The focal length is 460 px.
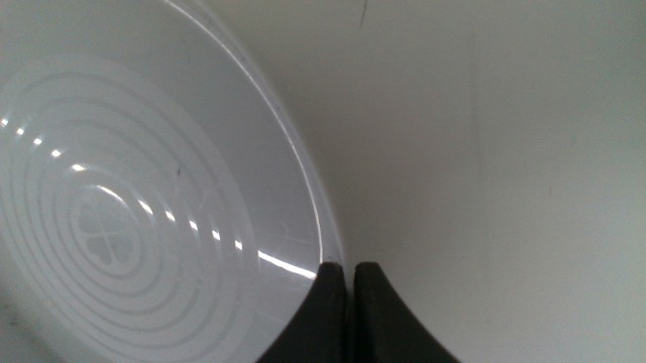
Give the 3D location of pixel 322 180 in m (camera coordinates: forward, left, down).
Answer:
(0.164, 0.000, 0.000)

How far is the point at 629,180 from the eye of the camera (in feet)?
0.43

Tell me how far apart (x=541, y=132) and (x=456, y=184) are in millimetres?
29

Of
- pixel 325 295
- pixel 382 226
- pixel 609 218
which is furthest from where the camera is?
pixel 382 226

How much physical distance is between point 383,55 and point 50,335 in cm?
16.5

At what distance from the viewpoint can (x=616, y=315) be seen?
14.1 centimetres

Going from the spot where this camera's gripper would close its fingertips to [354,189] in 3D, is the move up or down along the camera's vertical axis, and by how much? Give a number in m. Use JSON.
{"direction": "up", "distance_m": 0.029}

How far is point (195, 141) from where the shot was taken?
0.14 m

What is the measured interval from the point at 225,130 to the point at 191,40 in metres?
0.03

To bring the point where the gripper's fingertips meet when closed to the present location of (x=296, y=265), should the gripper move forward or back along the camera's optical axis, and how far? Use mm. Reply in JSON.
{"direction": "forward", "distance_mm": 26}

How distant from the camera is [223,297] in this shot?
15.2cm

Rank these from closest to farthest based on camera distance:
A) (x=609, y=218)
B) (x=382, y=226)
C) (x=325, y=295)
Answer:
(x=325, y=295), (x=609, y=218), (x=382, y=226)

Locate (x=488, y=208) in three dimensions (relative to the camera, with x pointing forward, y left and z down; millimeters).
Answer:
(147, -53, 9)

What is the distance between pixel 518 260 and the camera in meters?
0.15

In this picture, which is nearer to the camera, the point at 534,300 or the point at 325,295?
the point at 325,295

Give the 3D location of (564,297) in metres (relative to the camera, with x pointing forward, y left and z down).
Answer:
(0.145, -0.076, 0.037)

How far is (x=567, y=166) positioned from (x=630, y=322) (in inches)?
2.04

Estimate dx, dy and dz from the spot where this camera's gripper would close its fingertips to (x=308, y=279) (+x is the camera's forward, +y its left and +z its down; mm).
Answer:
(26, 11, 0)

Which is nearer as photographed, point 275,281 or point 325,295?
point 325,295

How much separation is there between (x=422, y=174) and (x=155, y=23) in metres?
0.10

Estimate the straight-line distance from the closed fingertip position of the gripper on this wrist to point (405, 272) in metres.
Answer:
0.05

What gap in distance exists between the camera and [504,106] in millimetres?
140

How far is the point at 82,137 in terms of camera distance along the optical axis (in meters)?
0.15

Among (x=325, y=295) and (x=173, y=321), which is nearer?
(x=325, y=295)

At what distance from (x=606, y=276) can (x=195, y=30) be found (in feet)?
0.49

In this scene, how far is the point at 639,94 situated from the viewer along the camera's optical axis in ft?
0.42

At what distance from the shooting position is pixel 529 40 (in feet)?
0.44
